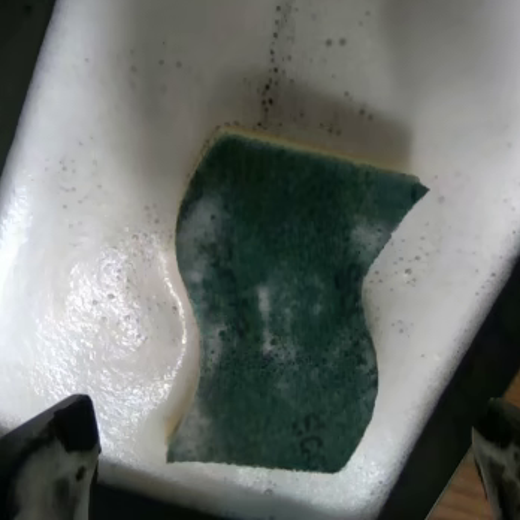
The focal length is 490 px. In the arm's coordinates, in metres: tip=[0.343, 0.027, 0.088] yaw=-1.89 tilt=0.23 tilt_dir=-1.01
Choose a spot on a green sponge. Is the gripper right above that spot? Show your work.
Green sponge: pixel (292, 212)
Going straight down, the gripper lands at: (253, 298)
Gap right in the image ≈ 0.013 m
Gap up in the image ≈ 0.028 m
Image right, in the arm's axes = (cos(yaw), sin(yaw)) = (cos(-1.89), sin(-1.89)) = (-0.314, -0.949)
Image up, in the arm's axes = (-sin(yaw), cos(yaw)) = (0.949, -0.314)
Move = gap right × image right + gap up × image up = 0.013 × (-0.314, -0.949) + 0.028 × (0.949, -0.314) = (0.022, -0.021) m
Target = tip + move = (0.343, 0.027) + (0.022, -0.021) = (0.365, 0.006) m
Distance to move = √(0.022² + (-0.021)²) = 0.030 m
Lined up (within 0.02 m)? 0.030 ≥ 0.02, so no
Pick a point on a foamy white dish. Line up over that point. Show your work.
Foamy white dish: pixel (441, 79)
Going straight down, the gripper lands at: (253, 298)
Gap right in the image ≈ 0.067 m
Gap up in the image ≈ 0.071 m
Image right, in the arm's axes = (cos(yaw), sin(yaw)) = (cos(-1.89), sin(-1.89)) = (-0.314, -0.949)
Image up, in the arm's axes = (-sin(yaw), cos(yaw)) = (0.949, -0.314)
Move = gap right × image right + gap up × image up = 0.067 × (-0.314, -0.949) + 0.071 × (0.949, -0.314) = (0.046, -0.086) m
Target = tip + move = (0.343, 0.027) + (0.046, -0.086) = (0.389, -0.059) m
Distance to move = √(0.046² + (-0.086)²) = 0.098 m
Lined up before the move (within 0.02 m)? 0.098 ≥ 0.02, so no
